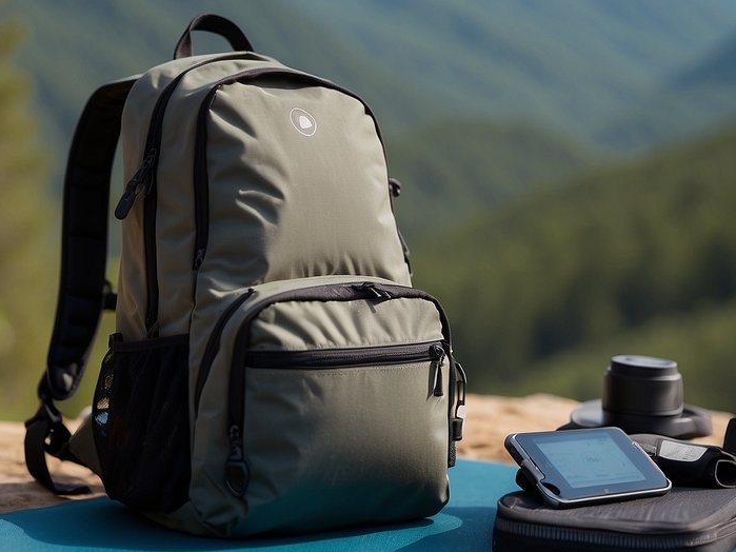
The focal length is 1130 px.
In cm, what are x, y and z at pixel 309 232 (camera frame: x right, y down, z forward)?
(-13, -9, 240)

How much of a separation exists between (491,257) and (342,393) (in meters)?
69.7

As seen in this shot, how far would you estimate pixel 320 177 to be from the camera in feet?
8.01

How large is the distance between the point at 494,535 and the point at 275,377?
0.51 meters

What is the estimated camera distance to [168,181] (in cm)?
236

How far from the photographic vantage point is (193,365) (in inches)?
88.1

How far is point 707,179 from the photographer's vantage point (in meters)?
74.9

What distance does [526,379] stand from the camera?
205 ft

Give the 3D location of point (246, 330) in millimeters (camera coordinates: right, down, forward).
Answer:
(-234, 105, 2178)

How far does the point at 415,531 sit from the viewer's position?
7.72ft

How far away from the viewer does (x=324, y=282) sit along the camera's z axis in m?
2.37

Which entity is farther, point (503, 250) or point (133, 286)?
point (503, 250)

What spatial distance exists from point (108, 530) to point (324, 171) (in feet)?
2.88

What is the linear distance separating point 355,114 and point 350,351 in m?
0.64

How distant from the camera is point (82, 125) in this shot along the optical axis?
2.72 metres

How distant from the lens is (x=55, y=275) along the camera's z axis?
31033 mm

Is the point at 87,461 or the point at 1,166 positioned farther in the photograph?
the point at 1,166

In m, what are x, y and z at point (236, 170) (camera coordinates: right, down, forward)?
(-0.27, -0.22, 2.33)

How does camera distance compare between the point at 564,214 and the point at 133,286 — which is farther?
the point at 564,214

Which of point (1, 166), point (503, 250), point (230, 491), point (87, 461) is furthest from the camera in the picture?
point (503, 250)

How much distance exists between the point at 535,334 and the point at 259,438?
67071mm

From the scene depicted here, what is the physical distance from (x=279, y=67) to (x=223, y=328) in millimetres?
674

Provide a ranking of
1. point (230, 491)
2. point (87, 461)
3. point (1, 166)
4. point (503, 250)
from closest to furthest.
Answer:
1. point (230, 491)
2. point (87, 461)
3. point (1, 166)
4. point (503, 250)
